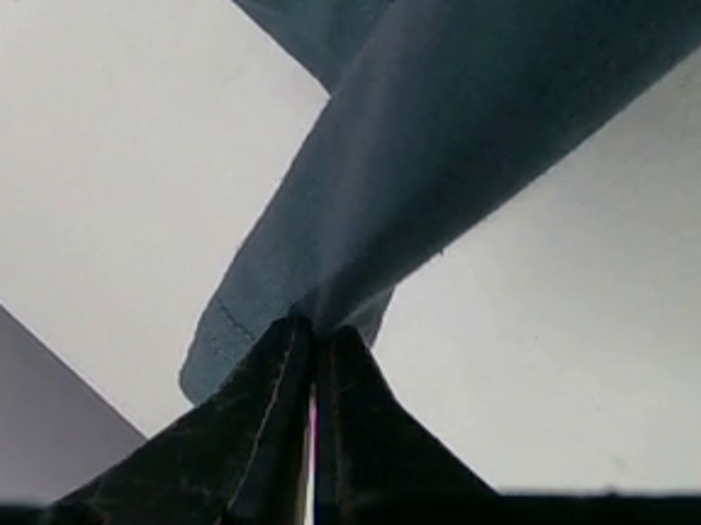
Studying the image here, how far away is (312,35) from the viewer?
200 millimetres

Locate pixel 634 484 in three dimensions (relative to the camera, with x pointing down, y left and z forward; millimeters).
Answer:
(57, -73, 245)

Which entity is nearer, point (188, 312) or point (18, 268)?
point (188, 312)

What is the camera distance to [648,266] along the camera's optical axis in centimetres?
19.9

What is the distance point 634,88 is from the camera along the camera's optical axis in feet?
0.506

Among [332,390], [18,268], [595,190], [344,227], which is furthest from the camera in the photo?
[18,268]

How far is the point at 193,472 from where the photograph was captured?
0.282 feet

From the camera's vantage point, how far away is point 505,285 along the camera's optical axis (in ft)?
0.730

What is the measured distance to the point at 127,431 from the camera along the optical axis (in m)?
0.376

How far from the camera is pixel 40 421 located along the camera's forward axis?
404 mm

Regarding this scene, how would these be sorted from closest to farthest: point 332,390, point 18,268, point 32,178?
1. point 332,390
2. point 32,178
3. point 18,268

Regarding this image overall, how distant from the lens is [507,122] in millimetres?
151

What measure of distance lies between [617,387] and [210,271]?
119 mm

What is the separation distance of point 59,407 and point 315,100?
229 mm

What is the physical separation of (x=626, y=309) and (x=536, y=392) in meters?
0.041

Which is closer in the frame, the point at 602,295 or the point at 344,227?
the point at 344,227

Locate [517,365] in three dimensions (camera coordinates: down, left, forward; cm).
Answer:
(2.6, -4.1, 23.8)

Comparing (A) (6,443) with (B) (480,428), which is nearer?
(B) (480,428)

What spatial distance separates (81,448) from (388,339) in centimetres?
20.2

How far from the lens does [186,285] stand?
0.944ft

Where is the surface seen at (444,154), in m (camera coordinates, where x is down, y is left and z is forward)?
(-0.017, -0.015, 0.152)
